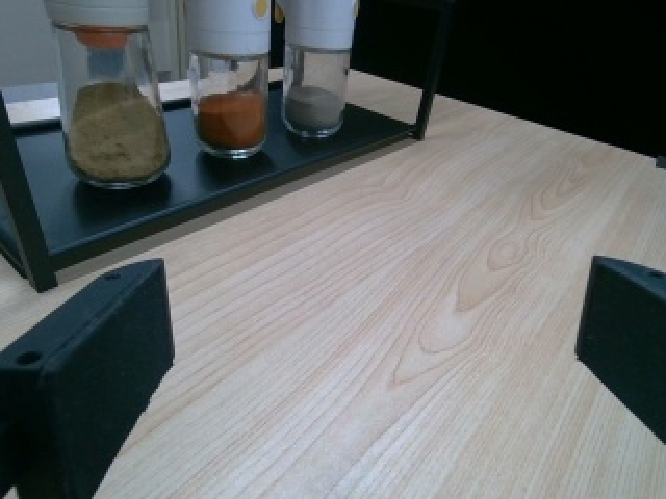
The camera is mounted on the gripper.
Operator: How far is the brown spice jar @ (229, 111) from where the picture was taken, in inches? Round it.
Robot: Around 15 in.
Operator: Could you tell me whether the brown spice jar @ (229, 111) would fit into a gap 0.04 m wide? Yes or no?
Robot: No.
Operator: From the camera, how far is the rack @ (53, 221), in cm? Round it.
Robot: Around 31 cm.
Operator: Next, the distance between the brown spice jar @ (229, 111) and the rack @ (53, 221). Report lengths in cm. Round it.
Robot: Around 16 cm.
